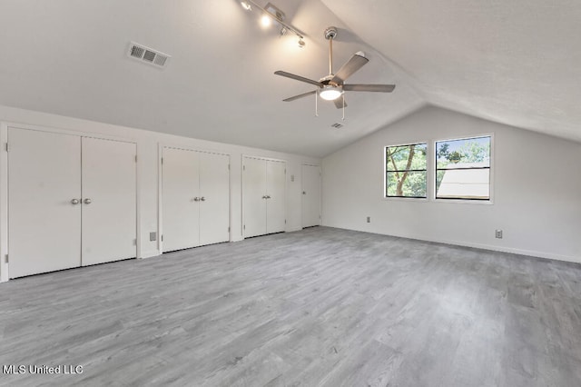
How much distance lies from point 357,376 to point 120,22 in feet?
11.4

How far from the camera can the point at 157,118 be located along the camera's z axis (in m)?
3.85

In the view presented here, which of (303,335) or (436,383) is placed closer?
(436,383)

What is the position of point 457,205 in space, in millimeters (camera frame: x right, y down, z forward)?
(3538, 260, 5145)

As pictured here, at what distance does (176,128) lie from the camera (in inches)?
167

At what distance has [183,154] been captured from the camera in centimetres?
460

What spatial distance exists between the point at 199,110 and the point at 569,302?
17.0ft

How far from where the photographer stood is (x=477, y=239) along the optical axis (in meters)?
4.89

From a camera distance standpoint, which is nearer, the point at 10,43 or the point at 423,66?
the point at 10,43

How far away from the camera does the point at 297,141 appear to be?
230 inches

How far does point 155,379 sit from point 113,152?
3.54 meters

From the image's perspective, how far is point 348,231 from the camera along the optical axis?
6676mm

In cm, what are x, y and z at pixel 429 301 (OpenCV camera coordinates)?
(149, 115, 258)

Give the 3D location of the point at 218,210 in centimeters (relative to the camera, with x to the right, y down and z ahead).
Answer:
(-154, 36, 516)

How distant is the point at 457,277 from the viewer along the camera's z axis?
327 cm

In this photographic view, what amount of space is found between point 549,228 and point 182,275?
19.9 ft

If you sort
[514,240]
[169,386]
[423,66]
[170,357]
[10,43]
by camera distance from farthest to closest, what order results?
[514,240]
[423,66]
[10,43]
[170,357]
[169,386]

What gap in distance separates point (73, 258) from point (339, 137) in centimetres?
562

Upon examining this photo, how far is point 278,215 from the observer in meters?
6.42

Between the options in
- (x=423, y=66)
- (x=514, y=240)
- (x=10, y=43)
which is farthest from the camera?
(x=514, y=240)

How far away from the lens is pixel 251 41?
278 centimetres

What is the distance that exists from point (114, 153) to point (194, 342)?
132 inches

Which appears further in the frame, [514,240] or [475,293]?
[514,240]
